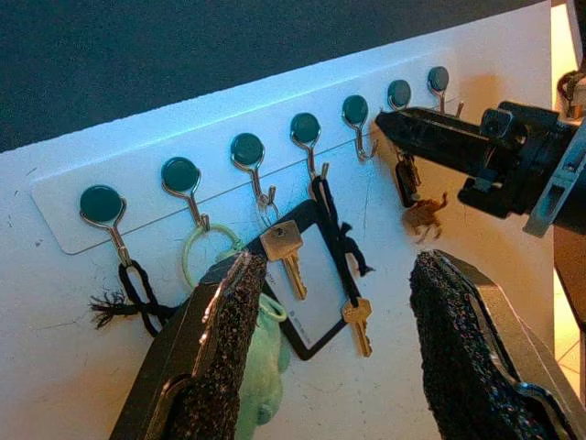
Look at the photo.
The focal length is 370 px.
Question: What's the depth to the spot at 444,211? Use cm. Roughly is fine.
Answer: Approx. 32 centimetres

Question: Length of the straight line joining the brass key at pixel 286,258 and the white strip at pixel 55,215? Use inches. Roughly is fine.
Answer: Approx. 5 inches

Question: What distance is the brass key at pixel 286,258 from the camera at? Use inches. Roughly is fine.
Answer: Approx. 10 inches

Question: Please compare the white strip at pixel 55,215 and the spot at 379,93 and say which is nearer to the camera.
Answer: The white strip at pixel 55,215

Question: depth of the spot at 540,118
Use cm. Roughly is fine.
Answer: Approx. 19 centimetres

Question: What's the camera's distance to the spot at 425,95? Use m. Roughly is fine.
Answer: Approx. 0.29 metres

